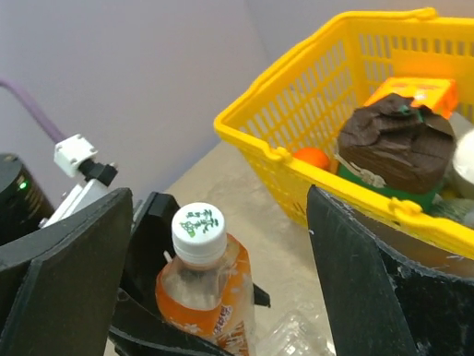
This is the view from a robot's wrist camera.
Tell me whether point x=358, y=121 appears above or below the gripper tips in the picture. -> above
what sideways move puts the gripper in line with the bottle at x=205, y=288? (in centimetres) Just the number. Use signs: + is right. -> -0.8
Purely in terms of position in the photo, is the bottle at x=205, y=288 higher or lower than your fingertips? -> lower
